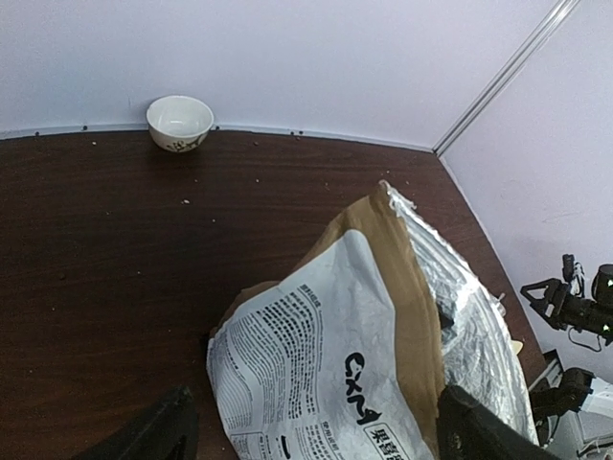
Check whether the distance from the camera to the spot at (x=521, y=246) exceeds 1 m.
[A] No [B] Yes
[A] No

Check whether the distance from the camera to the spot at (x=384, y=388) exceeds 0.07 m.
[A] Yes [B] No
[A] Yes

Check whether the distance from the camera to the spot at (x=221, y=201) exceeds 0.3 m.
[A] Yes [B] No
[A] Yes

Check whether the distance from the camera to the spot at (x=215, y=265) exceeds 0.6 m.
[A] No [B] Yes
[A] No

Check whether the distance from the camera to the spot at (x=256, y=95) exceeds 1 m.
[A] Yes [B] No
[B] No

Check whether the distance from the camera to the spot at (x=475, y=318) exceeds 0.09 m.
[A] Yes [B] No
[A] Yes

